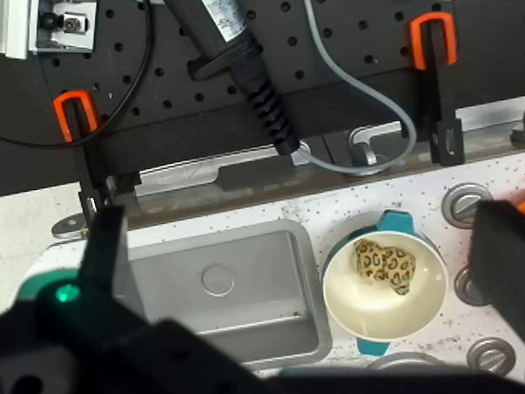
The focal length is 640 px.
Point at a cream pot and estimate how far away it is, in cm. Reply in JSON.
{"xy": [378, 315], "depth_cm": 66.3}
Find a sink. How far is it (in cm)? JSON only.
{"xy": [256, 256], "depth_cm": 81.7}
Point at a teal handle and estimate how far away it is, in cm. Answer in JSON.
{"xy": [394, 222], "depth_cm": 62.4}
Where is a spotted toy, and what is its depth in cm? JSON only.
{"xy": [385, 264], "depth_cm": 65.1}
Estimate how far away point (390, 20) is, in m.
0.490
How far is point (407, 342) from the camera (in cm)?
73.0
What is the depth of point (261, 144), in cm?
52.3
